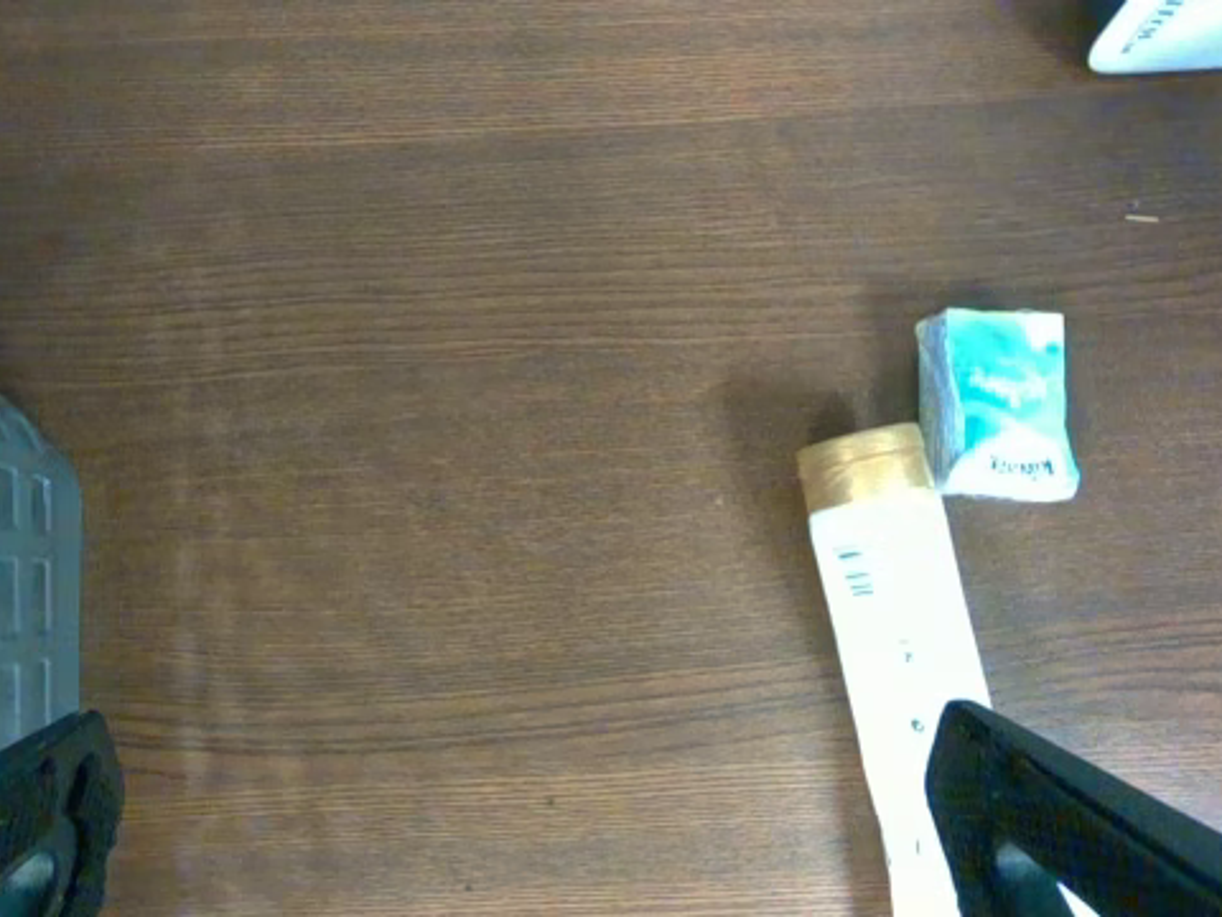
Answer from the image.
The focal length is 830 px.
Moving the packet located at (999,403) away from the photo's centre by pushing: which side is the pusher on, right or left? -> left
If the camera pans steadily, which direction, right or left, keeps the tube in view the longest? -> right
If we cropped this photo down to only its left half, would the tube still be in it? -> no
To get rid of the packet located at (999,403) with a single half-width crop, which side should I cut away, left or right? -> right
